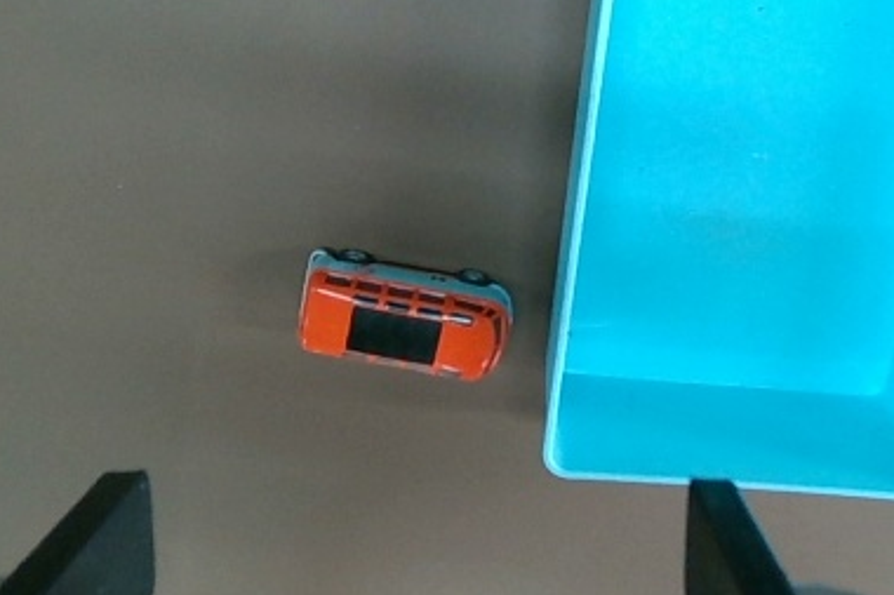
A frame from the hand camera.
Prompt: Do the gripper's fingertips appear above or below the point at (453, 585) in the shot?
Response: above

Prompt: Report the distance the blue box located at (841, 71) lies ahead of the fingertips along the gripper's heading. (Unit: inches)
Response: 14.6 inches

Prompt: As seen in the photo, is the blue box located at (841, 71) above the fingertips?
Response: yes

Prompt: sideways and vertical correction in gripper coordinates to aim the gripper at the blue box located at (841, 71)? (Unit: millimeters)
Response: 218 millimeters right and 74 millimeters up

